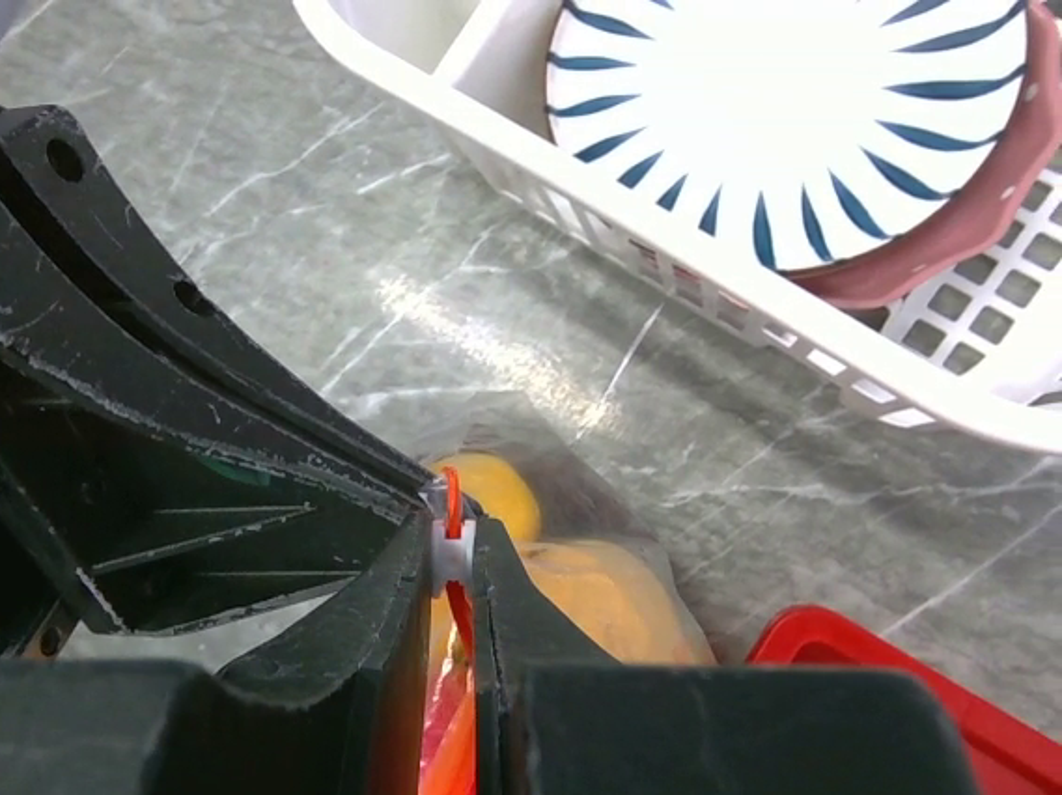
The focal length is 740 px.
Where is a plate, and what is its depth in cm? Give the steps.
Pixel: (803, 129)
Edge pixels: (553, 135), (999, 135)
Apparent size = 999 - 553 = 446 px
Physical size ≈ 18.6 cm
Distance from the camera = focal length * physical size / apparent size = 740 * 18.6 / 446 = 30.9 cm
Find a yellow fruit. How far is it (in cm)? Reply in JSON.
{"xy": [491, 480], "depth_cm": 24.2}
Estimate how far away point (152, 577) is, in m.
0.16
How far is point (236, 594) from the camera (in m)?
0.17
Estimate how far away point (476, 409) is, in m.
0.42
